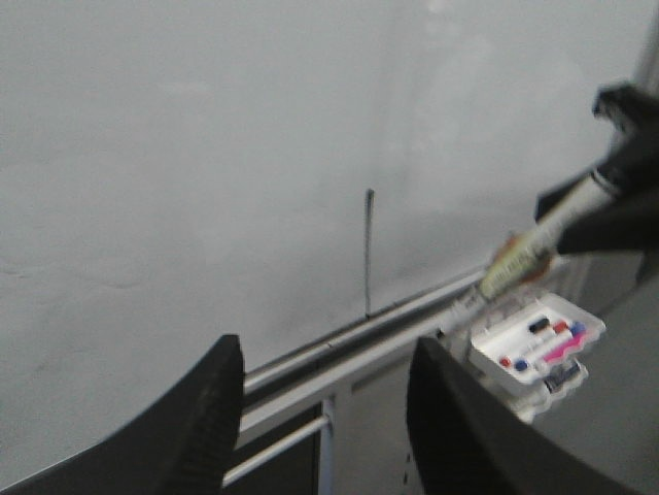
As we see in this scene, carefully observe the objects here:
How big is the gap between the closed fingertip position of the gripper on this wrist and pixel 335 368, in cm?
38.4

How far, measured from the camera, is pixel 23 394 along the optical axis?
29.6 cm

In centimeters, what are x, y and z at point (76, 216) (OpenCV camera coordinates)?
(-13.8, -0.6, 27.8)

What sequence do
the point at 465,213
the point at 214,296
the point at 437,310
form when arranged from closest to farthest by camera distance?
the point at 214,296 < the point at 465,213 < the point at 437,310

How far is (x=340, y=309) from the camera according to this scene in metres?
0.448

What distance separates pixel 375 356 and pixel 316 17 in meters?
0.323

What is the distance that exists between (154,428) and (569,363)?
72.4 centimetres

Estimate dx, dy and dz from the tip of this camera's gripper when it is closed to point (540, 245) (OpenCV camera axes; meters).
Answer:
(0.105, -0.024, 0.138)

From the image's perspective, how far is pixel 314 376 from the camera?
475 mm

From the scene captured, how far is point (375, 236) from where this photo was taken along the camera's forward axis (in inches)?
17.31

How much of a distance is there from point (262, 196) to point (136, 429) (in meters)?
0.279

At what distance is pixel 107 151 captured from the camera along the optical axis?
27.6 cm

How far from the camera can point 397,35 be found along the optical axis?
0.373m

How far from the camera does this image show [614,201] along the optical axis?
0.242 meters

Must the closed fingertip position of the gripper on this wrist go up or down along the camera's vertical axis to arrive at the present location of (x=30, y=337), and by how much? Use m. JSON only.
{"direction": "down", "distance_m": 0.029}

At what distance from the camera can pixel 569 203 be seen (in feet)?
0.811

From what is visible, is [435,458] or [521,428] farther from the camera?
[435,458]

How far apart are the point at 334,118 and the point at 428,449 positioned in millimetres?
283

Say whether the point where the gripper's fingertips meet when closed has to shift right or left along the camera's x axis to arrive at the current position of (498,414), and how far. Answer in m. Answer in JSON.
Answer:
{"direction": "right", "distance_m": 0.028}

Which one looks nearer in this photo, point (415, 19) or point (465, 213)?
point (415, 19)

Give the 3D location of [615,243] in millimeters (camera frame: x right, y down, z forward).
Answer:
(139, 8, 250)

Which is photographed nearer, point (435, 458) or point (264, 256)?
point (435, 458)

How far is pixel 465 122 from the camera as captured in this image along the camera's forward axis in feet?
1.510

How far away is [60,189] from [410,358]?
0.415m

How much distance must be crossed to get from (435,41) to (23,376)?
0.361 meters

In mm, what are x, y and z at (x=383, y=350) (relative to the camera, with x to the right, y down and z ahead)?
(54, 124, 514)

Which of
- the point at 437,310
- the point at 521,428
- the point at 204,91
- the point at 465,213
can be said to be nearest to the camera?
the point at 521,428
